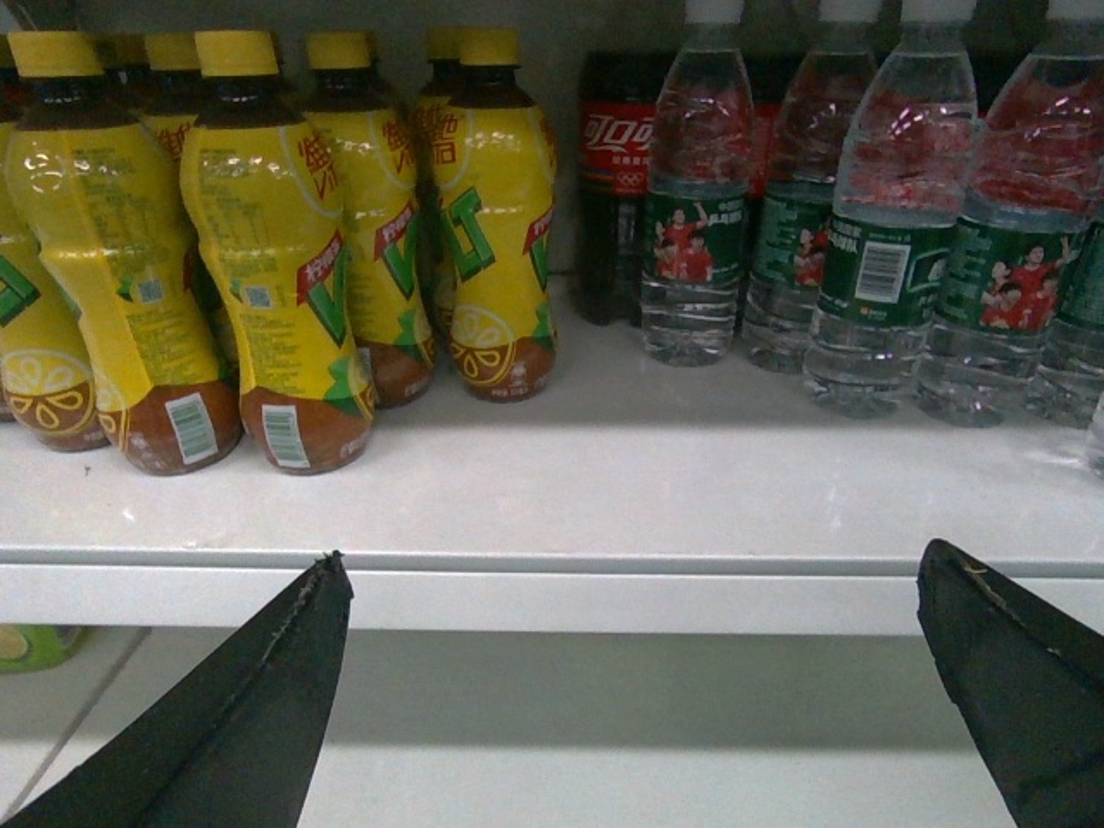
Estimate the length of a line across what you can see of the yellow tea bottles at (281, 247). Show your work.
Physical size ≈ 6.1 cm
Endpoints: (208, 266), (343, 231)
Size in pixels = √((343 - 208)² + (266 - 231)²) = 139 px
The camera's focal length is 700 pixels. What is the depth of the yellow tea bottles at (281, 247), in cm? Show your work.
Distance from the camera = focal length × physical size / size in pixels = 700 × 6.1 / 139 = 30.7 cm
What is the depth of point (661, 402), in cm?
43.6
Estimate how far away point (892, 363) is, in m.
0.397
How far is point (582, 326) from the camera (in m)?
0.540
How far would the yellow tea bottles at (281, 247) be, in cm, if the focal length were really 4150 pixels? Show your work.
Distance from the camera = focal length × physical size / size in pixels = 4150 × 6.1 / 139 = 182.1 cm
